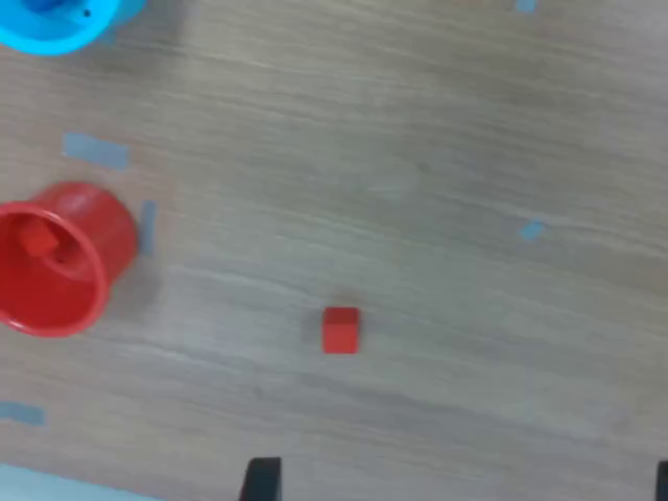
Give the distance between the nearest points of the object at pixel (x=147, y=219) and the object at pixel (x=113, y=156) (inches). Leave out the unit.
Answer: 1.0
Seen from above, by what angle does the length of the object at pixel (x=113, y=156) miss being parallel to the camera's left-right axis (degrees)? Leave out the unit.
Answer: 15
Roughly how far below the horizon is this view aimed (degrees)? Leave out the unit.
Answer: 64
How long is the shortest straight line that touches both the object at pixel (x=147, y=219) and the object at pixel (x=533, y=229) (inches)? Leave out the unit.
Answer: 10.1
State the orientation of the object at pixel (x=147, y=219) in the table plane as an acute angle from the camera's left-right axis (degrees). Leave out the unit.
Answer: 83
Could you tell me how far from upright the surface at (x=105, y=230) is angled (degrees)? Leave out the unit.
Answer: 8
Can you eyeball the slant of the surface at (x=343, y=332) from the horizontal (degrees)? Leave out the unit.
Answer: 5
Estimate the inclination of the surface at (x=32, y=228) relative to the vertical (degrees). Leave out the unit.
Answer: 84
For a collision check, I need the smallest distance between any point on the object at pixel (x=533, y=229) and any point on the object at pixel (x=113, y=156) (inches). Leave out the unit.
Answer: 10.9
